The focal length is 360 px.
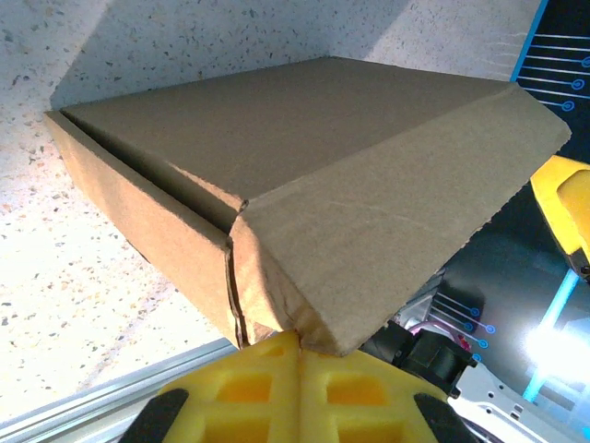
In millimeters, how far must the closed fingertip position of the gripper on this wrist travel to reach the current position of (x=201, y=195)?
50

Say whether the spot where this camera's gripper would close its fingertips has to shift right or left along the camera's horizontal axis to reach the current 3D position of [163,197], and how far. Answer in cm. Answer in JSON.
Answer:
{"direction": "left", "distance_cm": 4.1}

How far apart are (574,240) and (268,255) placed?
21.9 cm

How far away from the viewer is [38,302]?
0.639 feet

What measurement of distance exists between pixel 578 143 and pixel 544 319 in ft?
1.070

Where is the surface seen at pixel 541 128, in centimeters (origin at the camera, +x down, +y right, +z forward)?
(-4.2, 11.2, 16.1)

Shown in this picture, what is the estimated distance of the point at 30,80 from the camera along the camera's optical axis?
15.7 cm

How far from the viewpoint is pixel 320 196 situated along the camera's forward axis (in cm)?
9.6

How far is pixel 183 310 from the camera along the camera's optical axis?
27.5 cm

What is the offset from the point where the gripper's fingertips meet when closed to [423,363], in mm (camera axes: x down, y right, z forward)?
(151, 166, 372)

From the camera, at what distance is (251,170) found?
10.1 centimetres

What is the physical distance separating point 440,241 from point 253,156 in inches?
2.36

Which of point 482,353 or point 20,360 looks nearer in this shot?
point 20,360

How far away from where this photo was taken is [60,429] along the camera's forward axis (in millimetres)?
235

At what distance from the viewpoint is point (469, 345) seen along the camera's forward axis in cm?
76.5

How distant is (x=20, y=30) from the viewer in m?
0.149

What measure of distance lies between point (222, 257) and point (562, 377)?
80.8 cm

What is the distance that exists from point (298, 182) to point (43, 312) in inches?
7.29

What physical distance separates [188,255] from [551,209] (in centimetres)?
21.6

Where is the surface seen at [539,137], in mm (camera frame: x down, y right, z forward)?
(-36, 107, 156)

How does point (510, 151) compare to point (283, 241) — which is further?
point (510, 151)

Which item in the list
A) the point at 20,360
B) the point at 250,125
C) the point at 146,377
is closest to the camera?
the point at 250,125

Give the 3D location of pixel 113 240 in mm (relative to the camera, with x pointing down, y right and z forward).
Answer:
(12, -108, 212)

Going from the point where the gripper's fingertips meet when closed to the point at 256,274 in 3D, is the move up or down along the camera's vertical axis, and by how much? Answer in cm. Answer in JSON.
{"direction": "up", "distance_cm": 2.1}

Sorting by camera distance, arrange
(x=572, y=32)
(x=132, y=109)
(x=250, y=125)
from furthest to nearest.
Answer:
(x=572, y=32) > (x=132, y=109) > (x=250, y=125)

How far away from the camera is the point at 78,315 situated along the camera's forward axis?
0.214m

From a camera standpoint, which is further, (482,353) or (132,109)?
(482,353)
